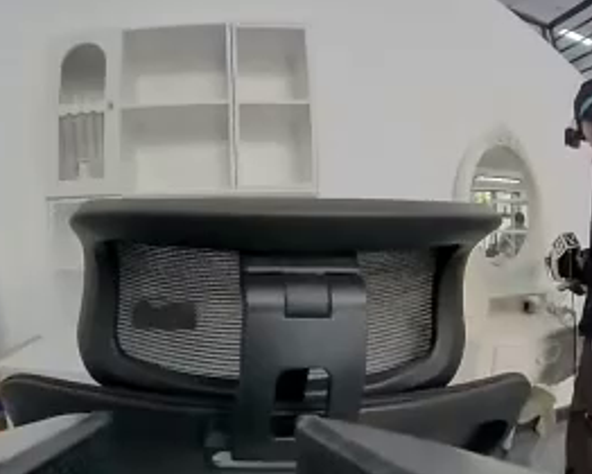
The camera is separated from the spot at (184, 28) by 1.13m.
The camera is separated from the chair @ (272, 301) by 0.15m.
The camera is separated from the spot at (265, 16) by 1.36m.
